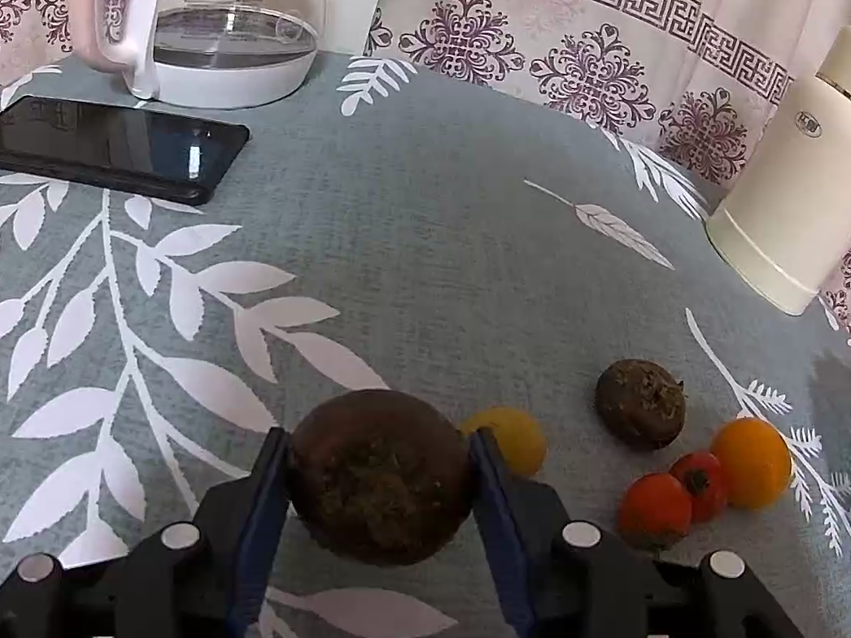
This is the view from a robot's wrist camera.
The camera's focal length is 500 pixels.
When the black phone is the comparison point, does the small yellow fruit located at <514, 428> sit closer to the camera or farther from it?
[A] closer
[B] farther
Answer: [A]
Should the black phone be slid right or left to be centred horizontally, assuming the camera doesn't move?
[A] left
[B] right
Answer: [B]
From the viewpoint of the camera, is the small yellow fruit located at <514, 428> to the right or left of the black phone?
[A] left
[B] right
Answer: [B]
